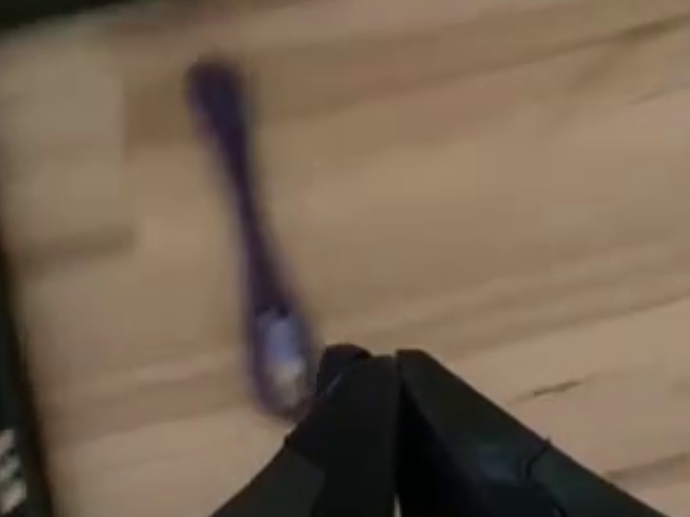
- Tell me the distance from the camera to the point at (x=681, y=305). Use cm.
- Approximately 31.9 centimeters.
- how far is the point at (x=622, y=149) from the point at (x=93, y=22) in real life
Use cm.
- Close to 23.3 centimeters.
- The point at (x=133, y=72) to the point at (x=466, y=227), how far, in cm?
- Around 15.7 centimeters, point to point.
